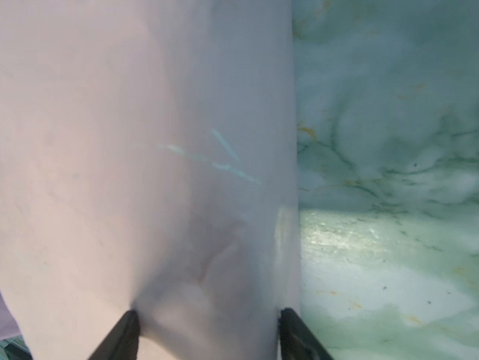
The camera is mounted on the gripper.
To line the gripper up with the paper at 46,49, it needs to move 4.1 cm to the left.
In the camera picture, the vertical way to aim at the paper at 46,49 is up.
